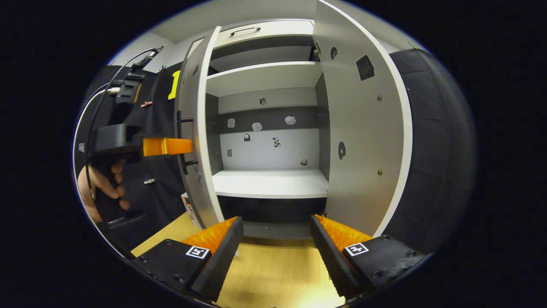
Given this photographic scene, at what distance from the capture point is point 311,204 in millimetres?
601

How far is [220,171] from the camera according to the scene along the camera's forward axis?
25.77 inches

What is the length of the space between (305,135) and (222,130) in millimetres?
411

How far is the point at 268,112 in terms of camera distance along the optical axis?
609 millimetres

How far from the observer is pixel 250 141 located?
0.647 meters

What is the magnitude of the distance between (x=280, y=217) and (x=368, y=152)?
0.474 meters

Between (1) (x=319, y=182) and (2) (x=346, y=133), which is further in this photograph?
(1) (x=319, y=182)

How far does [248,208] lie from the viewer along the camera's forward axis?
1.953 ft

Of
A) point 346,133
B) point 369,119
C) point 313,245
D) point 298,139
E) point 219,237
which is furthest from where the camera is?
point 298,139

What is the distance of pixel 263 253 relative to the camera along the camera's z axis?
0.419 meters

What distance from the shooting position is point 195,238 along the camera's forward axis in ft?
0.275

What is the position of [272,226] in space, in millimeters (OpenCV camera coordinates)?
(-9, 301, 465)

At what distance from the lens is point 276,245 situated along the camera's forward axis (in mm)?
463

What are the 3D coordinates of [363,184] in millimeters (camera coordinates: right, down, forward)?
(133, 45, 168)

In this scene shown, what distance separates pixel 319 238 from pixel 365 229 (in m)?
0.102

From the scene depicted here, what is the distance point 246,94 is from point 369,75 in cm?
60.3

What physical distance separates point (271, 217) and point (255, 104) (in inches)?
23.03

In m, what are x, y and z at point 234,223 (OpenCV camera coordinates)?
(-0.043, 0.082, 0.128)

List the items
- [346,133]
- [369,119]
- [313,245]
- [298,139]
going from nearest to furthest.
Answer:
[369,119], [346,133], [313,245], [298,139]

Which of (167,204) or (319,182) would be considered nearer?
(319,182)

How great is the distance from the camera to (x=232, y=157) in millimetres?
674

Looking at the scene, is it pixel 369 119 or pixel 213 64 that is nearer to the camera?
pixel 369 119

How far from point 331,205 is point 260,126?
0.485 meters
